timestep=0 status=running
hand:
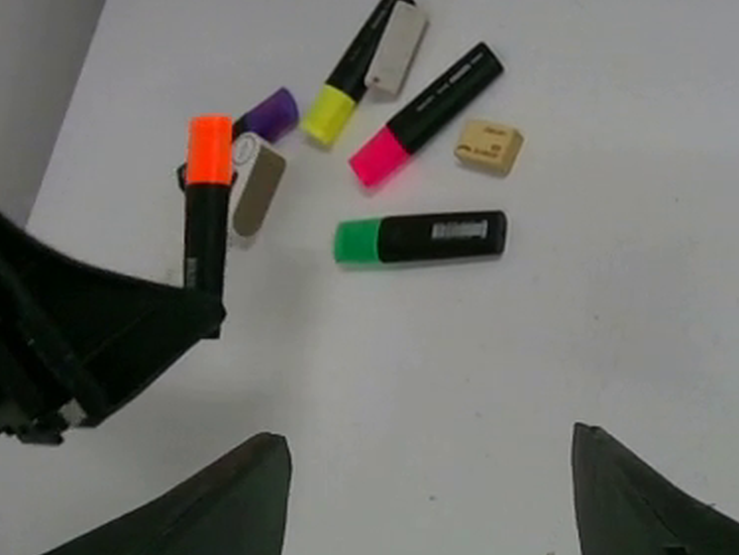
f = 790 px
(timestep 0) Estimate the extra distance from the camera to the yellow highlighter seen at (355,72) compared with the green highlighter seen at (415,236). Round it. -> 0.07 meters
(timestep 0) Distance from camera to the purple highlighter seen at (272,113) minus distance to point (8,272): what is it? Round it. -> 0.23 meters
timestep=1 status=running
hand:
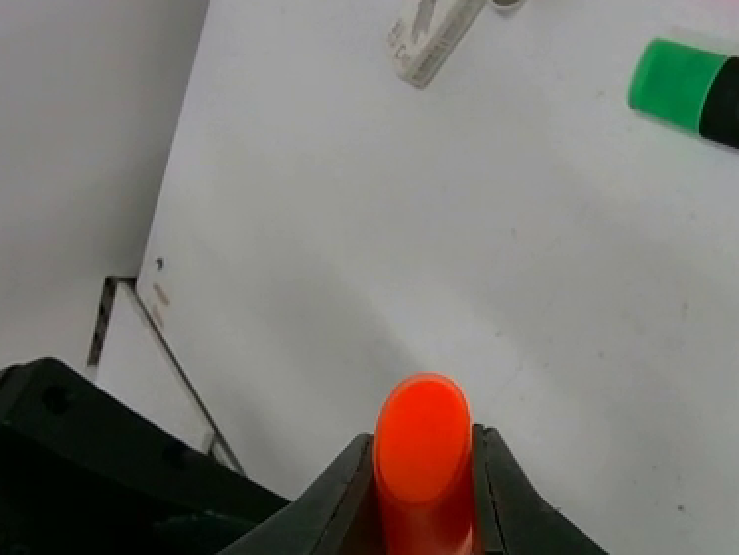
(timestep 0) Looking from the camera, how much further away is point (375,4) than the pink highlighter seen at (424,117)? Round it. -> 0.07 meters
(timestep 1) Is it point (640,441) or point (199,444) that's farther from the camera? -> Point (199,444)
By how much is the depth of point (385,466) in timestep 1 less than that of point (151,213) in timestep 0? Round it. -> 0.48 meters
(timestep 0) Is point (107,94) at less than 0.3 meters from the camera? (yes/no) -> No
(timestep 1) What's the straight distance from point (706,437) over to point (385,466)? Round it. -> 0.19 meters
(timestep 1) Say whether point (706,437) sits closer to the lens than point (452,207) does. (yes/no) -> Yes
